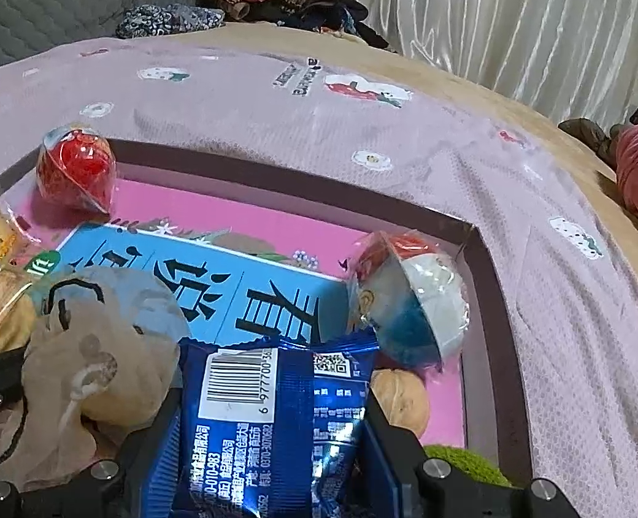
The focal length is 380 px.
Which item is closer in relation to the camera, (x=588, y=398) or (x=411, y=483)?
(x=411, y=483)

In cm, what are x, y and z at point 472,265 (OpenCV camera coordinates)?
(9.4, 0.2, 21.8)

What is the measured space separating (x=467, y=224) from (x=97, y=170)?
8.95 inches

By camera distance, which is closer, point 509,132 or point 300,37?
point 509,132

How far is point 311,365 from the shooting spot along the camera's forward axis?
0.110 meters

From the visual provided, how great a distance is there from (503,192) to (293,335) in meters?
0.283

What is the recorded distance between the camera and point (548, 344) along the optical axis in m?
0.205

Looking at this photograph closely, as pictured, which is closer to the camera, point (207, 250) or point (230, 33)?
point (207, 250)

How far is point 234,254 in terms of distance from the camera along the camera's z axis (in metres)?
0.202

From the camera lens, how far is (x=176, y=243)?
0.653 ft

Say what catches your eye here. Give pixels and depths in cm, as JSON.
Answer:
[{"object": "blue packet", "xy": [276, 434], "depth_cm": 9.4}]

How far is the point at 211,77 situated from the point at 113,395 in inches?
17.78

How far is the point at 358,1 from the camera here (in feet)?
6.087

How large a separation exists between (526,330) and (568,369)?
4.0 centimetres

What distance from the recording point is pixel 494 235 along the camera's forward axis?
10.88 inches

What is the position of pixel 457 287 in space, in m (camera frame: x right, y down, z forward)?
(0.058, 0.011, 0.150)

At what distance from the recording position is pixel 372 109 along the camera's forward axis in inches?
17.51

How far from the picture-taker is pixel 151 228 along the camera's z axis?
0.205 metres
